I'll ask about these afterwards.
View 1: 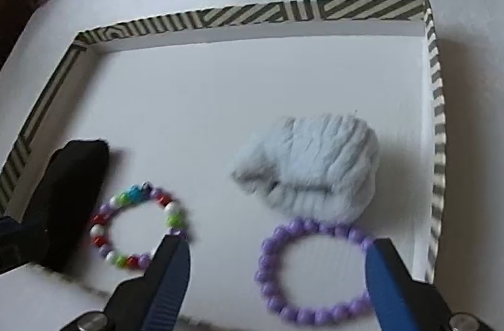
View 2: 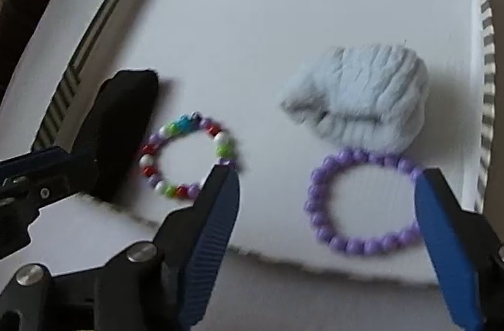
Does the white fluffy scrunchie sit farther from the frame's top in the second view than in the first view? no
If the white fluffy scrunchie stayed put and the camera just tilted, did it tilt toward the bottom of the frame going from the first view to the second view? yes
